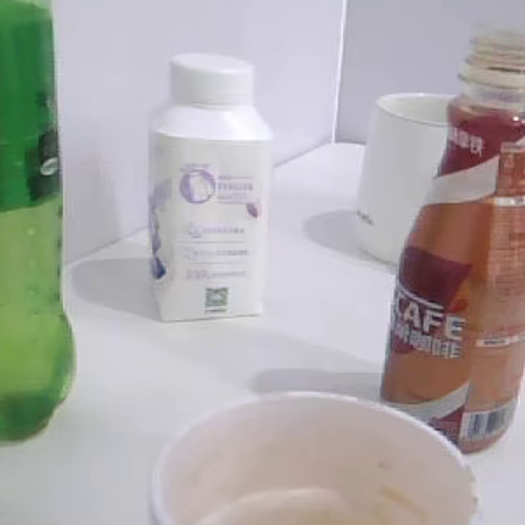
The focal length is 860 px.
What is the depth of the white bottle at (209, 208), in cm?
40.4
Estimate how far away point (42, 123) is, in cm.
28.7
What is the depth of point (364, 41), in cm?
73.6
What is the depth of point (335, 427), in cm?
21.7
